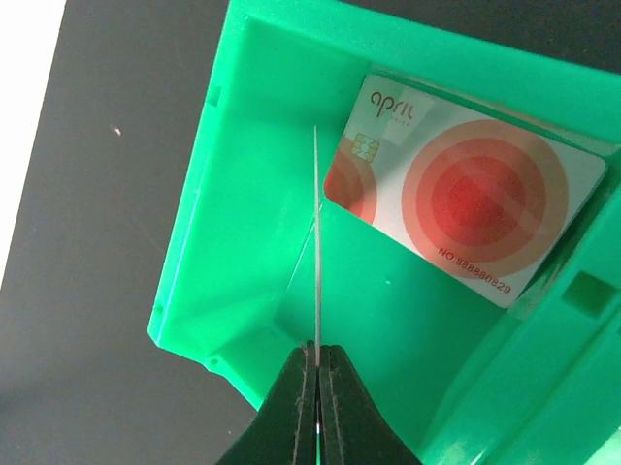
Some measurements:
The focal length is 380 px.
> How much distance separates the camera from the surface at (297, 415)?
Around 63 millimetres
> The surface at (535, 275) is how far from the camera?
Around 124 millimetres
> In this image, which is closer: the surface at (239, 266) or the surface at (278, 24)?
The surface at (278, 24)
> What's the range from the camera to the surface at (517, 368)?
Around 76 millimetres
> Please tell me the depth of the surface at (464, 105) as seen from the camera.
Around 130 millimetres
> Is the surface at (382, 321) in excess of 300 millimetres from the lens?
No
